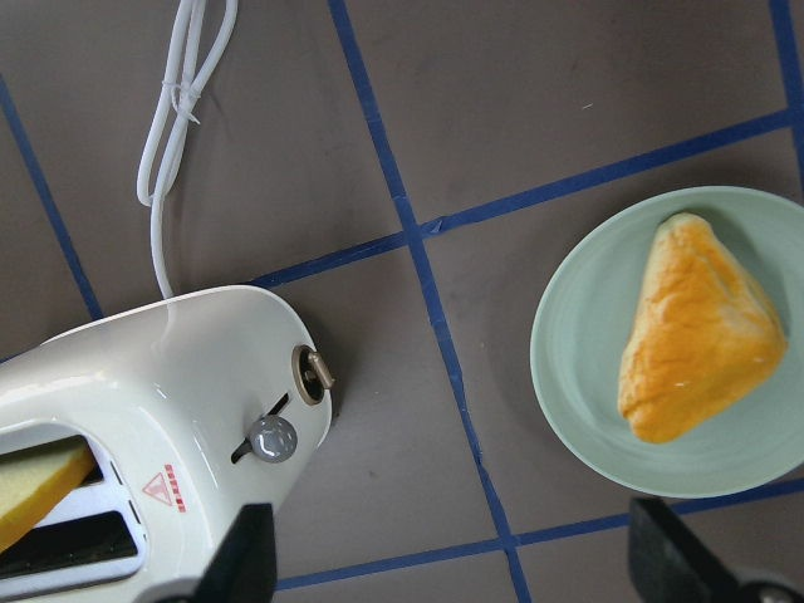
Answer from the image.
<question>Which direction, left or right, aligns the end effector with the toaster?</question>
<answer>left</answer>
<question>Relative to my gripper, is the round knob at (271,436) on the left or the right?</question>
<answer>left</answer>
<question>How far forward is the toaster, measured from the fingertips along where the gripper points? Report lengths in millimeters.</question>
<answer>115</answer>
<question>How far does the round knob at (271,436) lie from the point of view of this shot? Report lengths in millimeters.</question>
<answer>282</answer>
